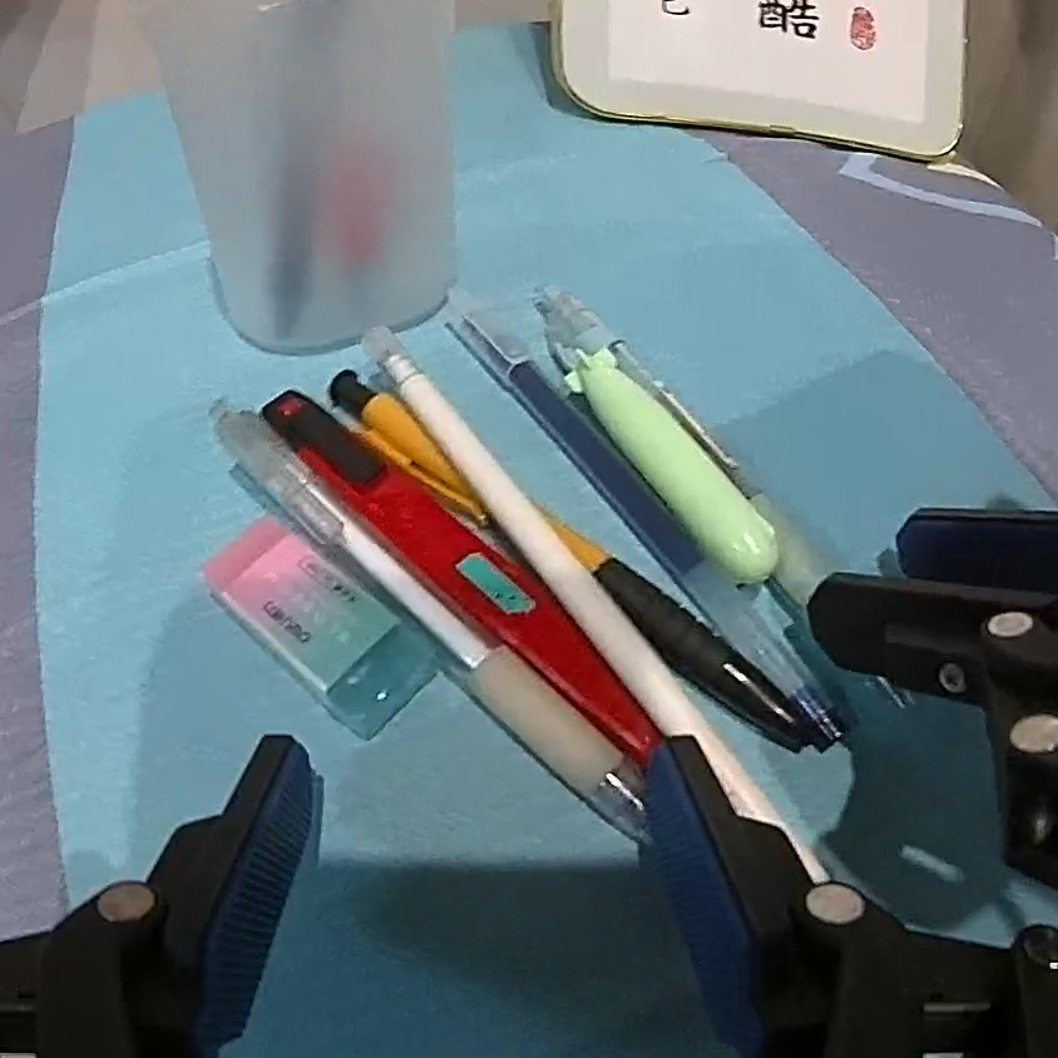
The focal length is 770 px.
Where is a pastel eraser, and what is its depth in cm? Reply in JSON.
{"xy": [311, 626], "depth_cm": 13.9}
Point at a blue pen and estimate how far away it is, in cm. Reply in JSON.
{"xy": [607, 483], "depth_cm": 16.8}
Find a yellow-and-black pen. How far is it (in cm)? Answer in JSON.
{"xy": [607, 574], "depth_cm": 14.8}
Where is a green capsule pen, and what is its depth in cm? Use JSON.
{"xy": [681, 469], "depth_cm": 15.5}
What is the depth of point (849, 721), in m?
0.137
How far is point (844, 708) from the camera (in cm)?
13.9
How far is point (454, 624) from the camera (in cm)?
14.3
